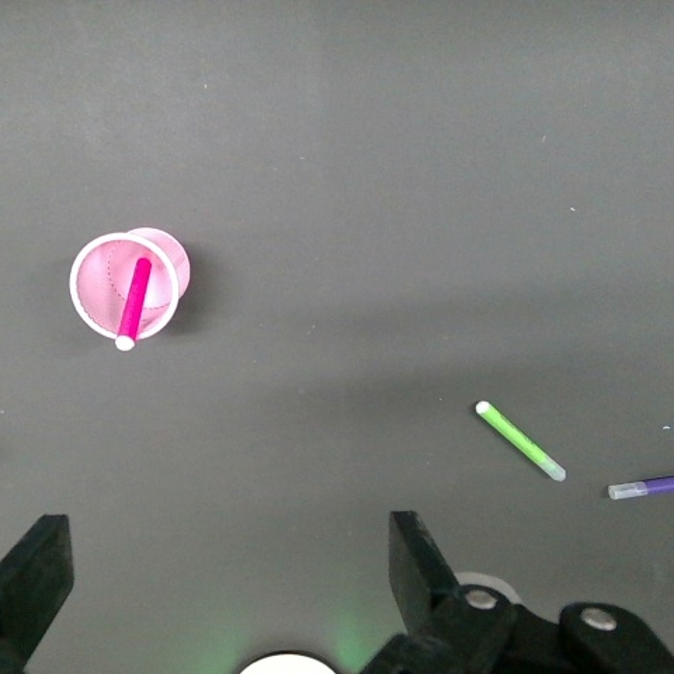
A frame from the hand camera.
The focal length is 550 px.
Aligning the claw with the pink cup at pixel <101, 273> in the tool frame takes 14.6 cm left and 9.7 cm up.
Lining up the fingers on the pink marker at pixel <127, 336> means moving them 10.3 cm left and 4.3 cm up.
